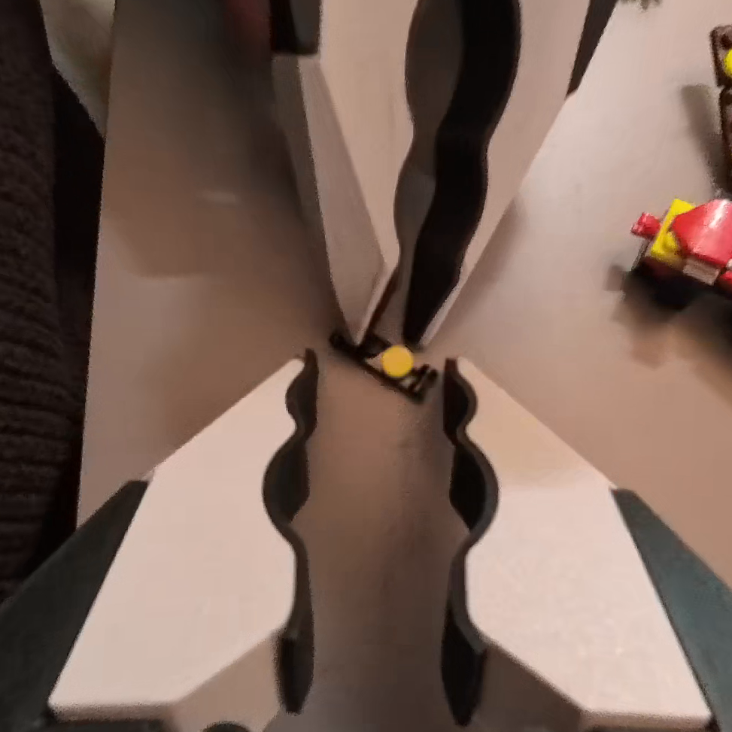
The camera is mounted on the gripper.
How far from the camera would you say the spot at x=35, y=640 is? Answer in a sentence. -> The camera sees the spot at x=35, y=640 at a depth of 6.8 cm.
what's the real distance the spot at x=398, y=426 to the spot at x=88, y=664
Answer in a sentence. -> The segment joining the spot at x=398, y=426 and the spot at x=88, y=664 has a length of 9.9 cm.
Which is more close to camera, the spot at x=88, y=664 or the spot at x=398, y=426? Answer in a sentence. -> In the comparison between the spot at x=88, y=664 and the spot at x=398, y=426, the closer to the camera is the spot at x=88, y=664.
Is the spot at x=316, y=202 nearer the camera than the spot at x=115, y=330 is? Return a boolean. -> True
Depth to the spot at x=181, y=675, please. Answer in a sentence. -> The estimated depth of the spot at x=181, y=675 from the camera is 6.4 cm.
